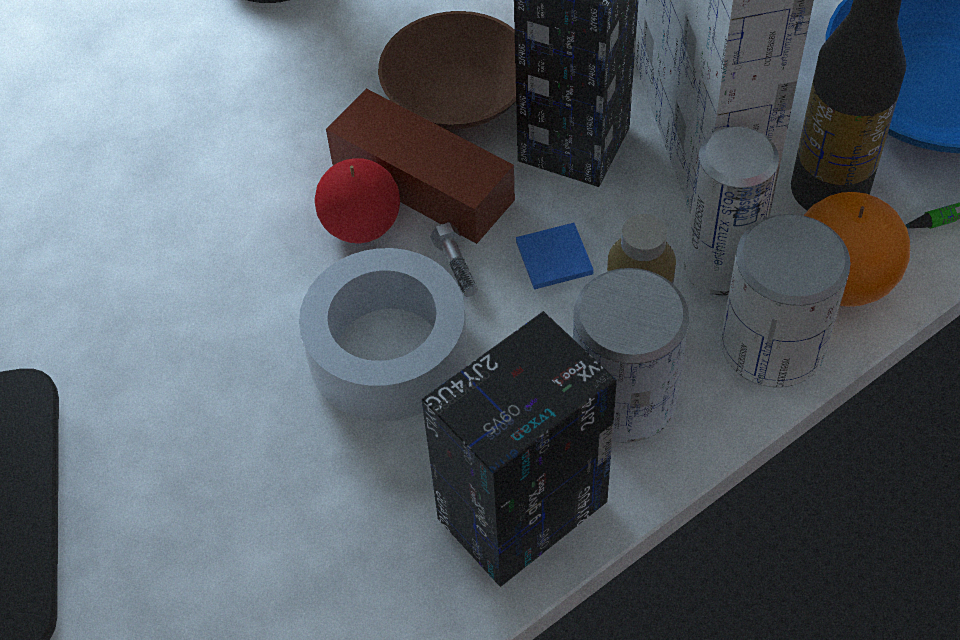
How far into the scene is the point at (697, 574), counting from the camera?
181.7 centimetres
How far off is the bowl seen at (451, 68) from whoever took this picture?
120.9 centimetres
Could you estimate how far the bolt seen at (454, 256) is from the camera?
108.8 centimetres
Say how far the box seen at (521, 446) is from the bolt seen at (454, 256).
28.4 centimetres
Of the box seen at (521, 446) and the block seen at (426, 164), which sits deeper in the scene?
the block
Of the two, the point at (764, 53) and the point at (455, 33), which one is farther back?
the point at (455, 33)
